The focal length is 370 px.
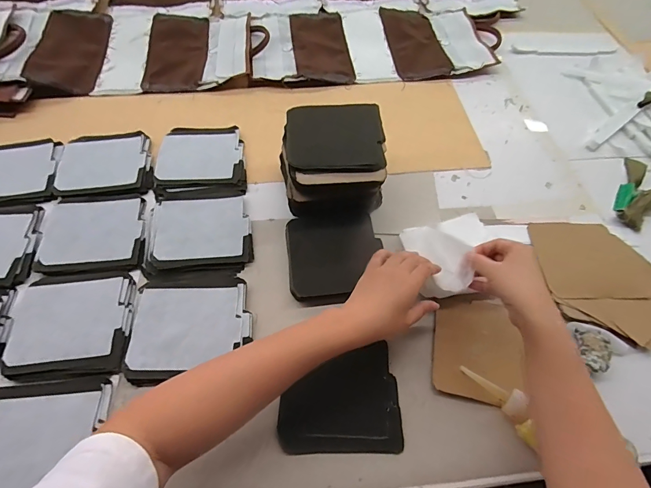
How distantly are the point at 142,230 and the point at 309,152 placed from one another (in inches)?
10.77

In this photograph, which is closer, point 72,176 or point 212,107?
point 72,176

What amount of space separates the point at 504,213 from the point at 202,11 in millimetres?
800

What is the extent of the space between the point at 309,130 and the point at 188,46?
17.16 inches

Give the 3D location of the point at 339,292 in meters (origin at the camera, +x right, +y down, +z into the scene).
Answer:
(0.019, 0.065, 0.496)

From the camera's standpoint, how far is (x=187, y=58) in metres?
0.76

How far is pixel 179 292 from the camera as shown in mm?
489

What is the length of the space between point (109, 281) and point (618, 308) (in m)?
0.69

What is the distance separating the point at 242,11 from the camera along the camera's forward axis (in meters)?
0.87

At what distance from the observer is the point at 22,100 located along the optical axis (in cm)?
67.4

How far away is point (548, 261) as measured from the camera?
0.54 meters

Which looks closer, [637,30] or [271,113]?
[271,113]

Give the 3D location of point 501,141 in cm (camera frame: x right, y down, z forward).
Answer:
(32.3, -18.9, 67.2)

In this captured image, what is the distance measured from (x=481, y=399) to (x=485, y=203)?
1.019ft

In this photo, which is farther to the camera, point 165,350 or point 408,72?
point 408,72

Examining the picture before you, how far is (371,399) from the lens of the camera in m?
0.44

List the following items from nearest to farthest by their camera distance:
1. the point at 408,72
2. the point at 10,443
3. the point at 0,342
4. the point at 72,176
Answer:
the point at 10,443 < the point at 0,342 < the point at 72,176 < the point at 408,72

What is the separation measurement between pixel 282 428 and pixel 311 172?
32.2 centimetres

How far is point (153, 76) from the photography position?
743 millimetres

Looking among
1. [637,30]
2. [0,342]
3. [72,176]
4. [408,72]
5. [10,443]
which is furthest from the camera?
[637,30]

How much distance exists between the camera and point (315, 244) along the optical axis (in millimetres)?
532

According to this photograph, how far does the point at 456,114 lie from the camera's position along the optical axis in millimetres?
711

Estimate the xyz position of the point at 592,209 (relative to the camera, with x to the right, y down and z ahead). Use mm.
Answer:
(432, -57, 593)
